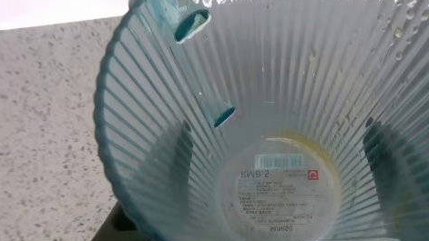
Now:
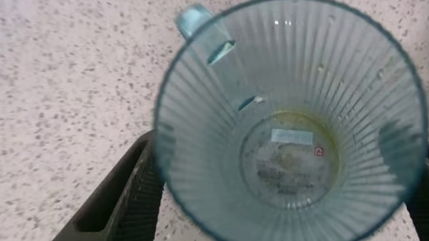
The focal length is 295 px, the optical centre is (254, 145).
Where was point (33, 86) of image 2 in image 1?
[63, 122]
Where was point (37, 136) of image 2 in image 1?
[65, 166]
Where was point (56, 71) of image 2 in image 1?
[84, 109]
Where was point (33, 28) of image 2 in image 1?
[65, 71]
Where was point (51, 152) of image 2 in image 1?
[77, 180]
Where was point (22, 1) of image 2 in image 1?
[57, 47]
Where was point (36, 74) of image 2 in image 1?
[67, 111]
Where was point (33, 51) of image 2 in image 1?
[64, 91]
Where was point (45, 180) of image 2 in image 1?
[71, 205]
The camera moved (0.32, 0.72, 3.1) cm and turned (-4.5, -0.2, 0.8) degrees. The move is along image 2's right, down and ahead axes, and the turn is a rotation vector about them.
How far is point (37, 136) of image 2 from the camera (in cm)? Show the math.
Same point in image 1: (65, 166)
Lens distortion: small
Without the rotation = (65, 166) rotated by (4.5, 0.2, -0.8) degrees = (67, 145)
Parallax in x = 67 - 37 = 30 px
Pixels from centre = 67 - 254 = -187 px
Depth = (focal length * move right - pixels from centre * move ahead) / parallax = (295 * 0.32 - (-187) * 3.1) / 30 = (94.4 - (-579.7)) / 30 = 674.1 / 30 = 22.5 cm
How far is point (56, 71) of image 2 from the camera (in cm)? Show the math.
Same point in image 1: (84, 109)
Lens distortion: small
Without the rotation = (84, 109) rotated by (4.5, 0.2, -0.8) degrees = (83, 88)
Parallax in x = 83 - 56 = 27 px
Pixels from centre = 83 - 254 = -171 px
Depth = (focal length * move right - pixels from centre * move ahead) / parallax = (295 * 0.32 - (-171) * 3.1) / 27 = (94.4 - (-530.1)) / 27 = 624.5 / 27 = 23.1 cm
